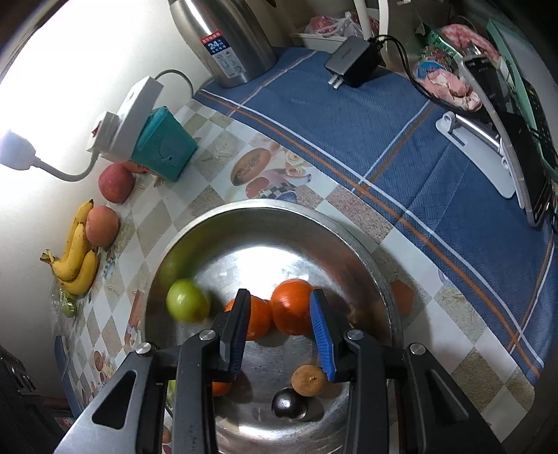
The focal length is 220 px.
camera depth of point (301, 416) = 0.119 m
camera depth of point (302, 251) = 0.170 m
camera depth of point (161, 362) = 0.062 m
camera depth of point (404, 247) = 0.145 m
